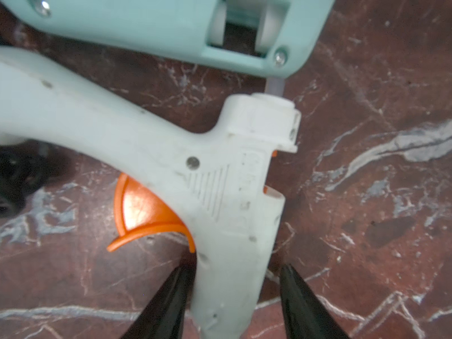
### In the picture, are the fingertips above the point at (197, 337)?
Yes.

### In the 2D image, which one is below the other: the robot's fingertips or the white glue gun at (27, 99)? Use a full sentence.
In the 2D image, the robot's fingertips are below the white glue gun at (27, 99).

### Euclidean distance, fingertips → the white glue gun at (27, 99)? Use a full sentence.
Distance from the claw tips to the white glue gun at (27, 99) is estimated at 0.101 m.

